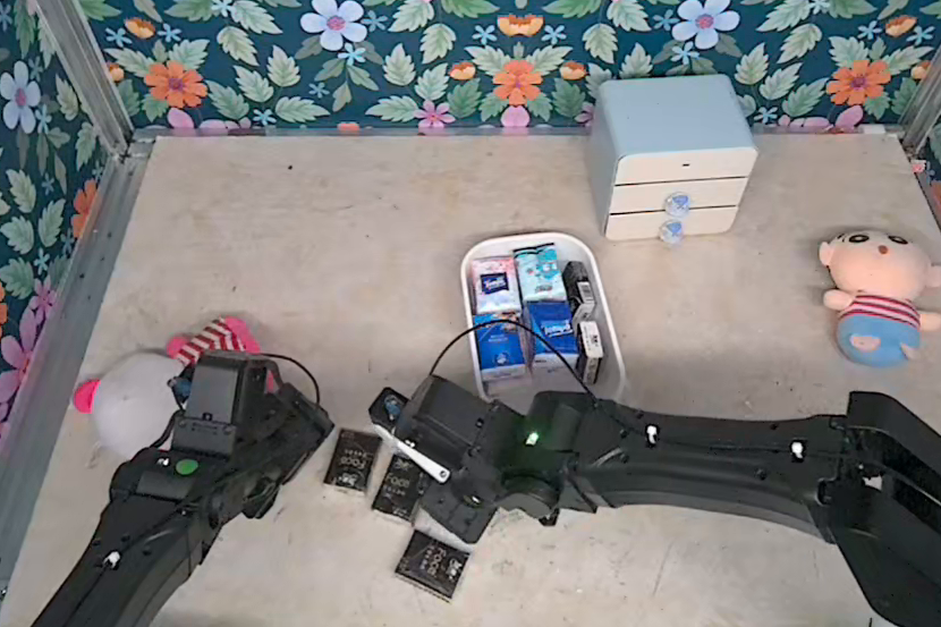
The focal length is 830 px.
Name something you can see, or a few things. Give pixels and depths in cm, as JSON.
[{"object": "pale blue mini drawer chest", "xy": [671, 161], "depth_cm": 99.4}]
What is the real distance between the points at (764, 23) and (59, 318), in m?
1.017
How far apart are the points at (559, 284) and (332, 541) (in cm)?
37.9
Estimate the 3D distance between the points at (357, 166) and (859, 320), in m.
0.684
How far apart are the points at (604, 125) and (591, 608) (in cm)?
54.6
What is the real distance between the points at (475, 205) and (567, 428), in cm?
57.0
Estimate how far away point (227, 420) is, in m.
0.656
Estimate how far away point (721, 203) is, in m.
1.052
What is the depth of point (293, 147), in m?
1.230
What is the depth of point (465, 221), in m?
1.131
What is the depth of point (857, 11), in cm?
110.5
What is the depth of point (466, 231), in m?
1.119
